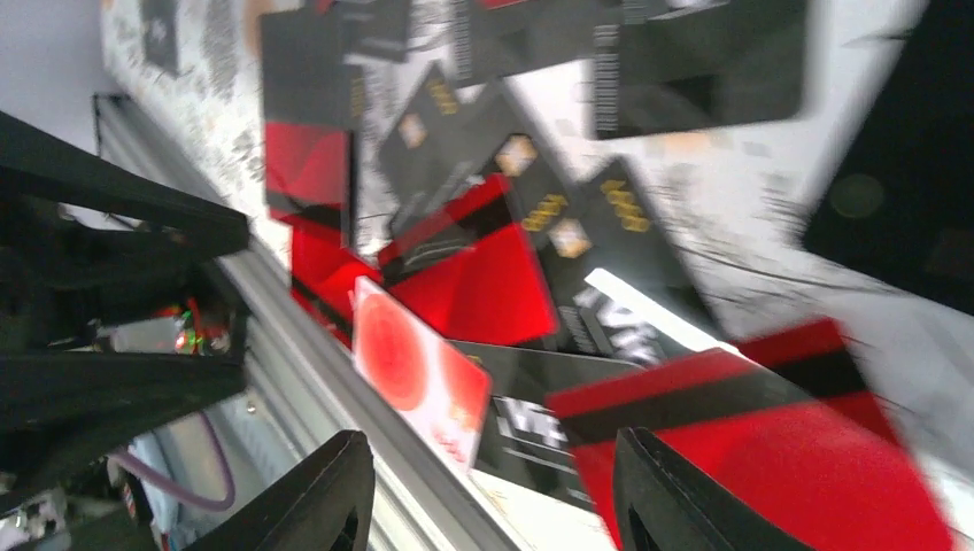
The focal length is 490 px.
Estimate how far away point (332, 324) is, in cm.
25.8
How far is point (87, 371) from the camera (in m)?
0.121
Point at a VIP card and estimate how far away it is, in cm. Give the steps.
Pixel: (698, 69)
Edges: (591, 79), (805, 54)
Size in the image = √((805 − 591)² + (79 − 54)²) = 215 px
Real size ≈ 5.0 cm
Distance from the camera = focal length × real size / size in the image = 490 × 5.0 / 215 = 11.4 cm
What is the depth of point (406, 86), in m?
0.188
